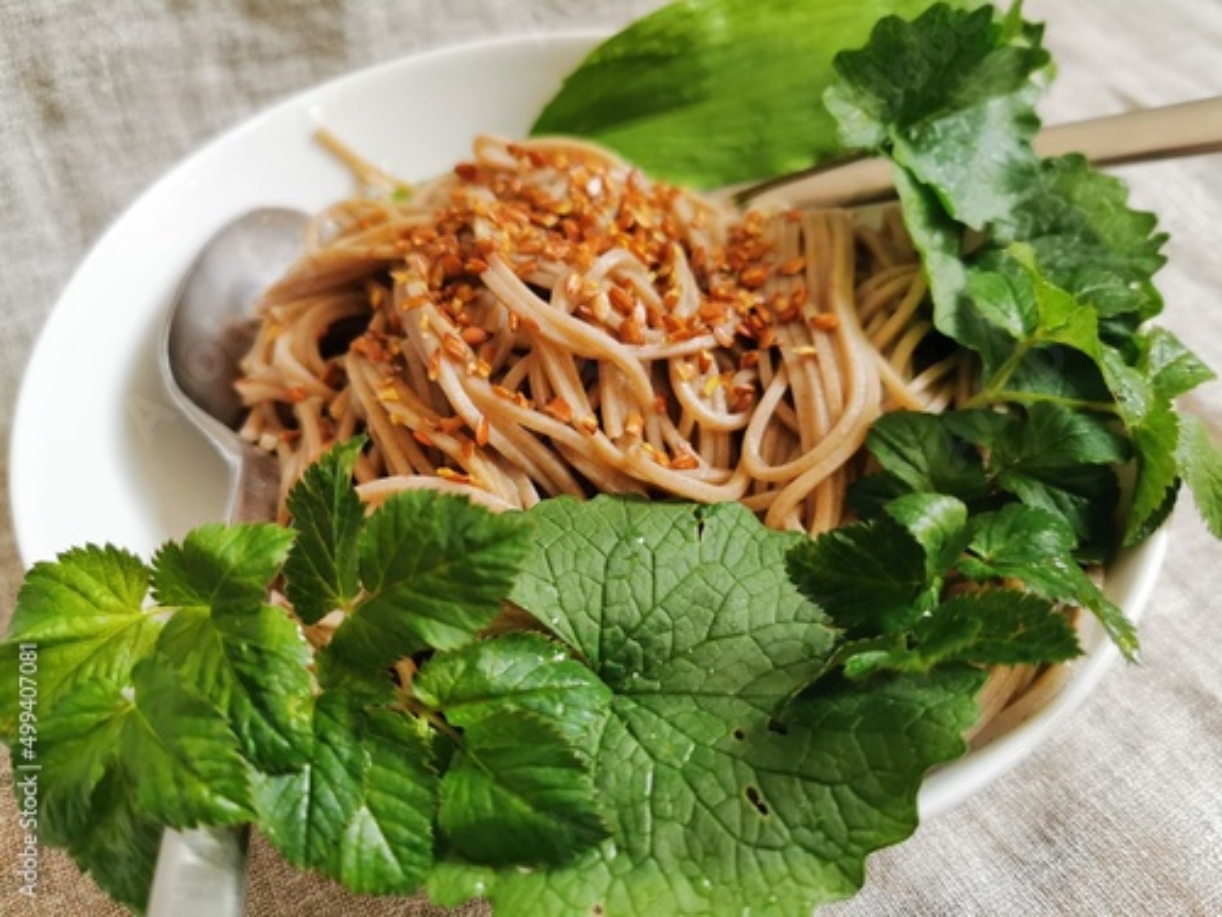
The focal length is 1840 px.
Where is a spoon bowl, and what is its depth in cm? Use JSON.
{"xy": [226, 341], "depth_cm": 36.5}
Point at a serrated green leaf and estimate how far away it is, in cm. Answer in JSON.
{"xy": [670, 595], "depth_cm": 28.5}
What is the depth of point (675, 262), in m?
0.34
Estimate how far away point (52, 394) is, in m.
0.34
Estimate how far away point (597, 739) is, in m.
0.27
